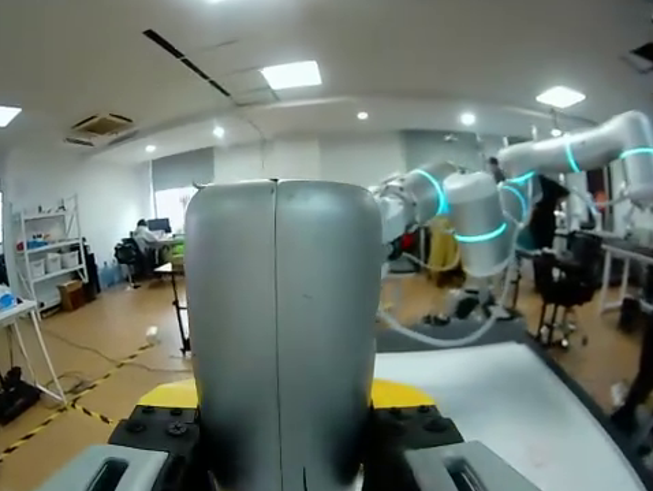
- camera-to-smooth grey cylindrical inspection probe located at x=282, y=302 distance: 0.06m
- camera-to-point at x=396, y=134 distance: 4.71m
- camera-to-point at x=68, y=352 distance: 1.76m
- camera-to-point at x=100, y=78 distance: 1.80m
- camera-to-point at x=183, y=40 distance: 1.74m
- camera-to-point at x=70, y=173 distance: 3.28m
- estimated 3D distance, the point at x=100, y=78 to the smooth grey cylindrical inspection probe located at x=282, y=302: 3.20m
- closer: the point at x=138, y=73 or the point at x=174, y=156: the point at x=138, y=73
